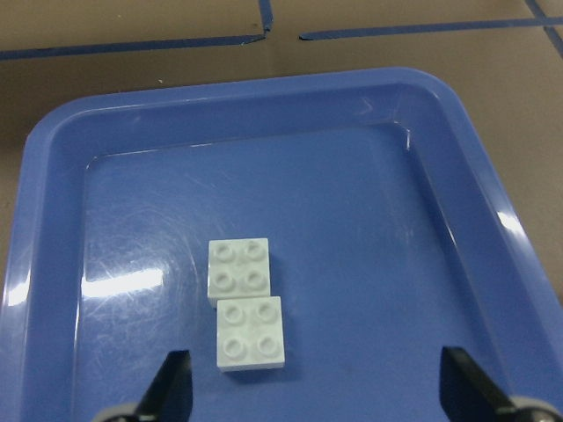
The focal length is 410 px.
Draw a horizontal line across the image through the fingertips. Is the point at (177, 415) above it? no
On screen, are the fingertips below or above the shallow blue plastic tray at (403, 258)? below
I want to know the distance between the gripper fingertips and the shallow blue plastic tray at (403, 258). 10.4 cm
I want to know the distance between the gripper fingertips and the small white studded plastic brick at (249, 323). 5.0 cm
